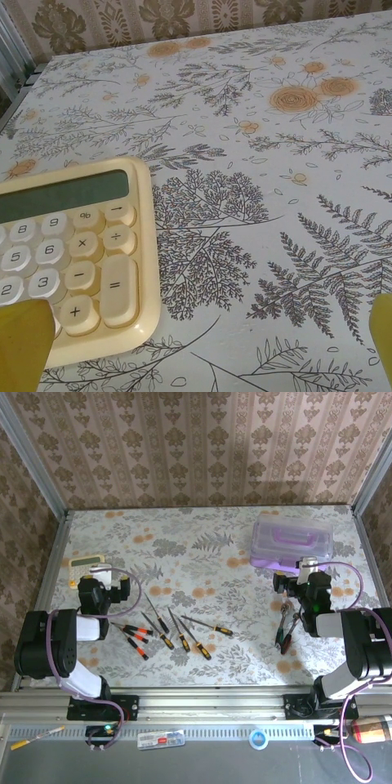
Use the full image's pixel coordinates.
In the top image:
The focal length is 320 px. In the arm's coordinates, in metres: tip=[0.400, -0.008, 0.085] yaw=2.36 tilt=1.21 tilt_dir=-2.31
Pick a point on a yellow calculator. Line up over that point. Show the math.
Yellow calculator: at (48, 257)
Spot straight below the gripper: (230, 375)
Offset right in the image ≈ -0.092 m
Offset up in the image ≈ 0.053 m
Image right, in the arm's axes = (cos(yaw), sin(yaw)) = (cos(2.36), sin(2.36)) = (-0.710, 0.704)
Image up, in the arm's axes = (-sin(yaw), cos(yaw)) = (-0.704, -0.710)
Move = offset right × image right + offset up × image up = -0.092 × (-0.710, 0.704) + 0.053 × (-0.704, -0.710) = (0.028, -0.102) m
Goal = tip + move = (0.400, -0.008) + (0.028, -0.102) = (0.428, -0.110) m
Length of the move = √(0.028² + (-0.102)²) = 0.106 m
Lined up before moving (within 0.02 m)? 0.106 ≥ 0.02, so no
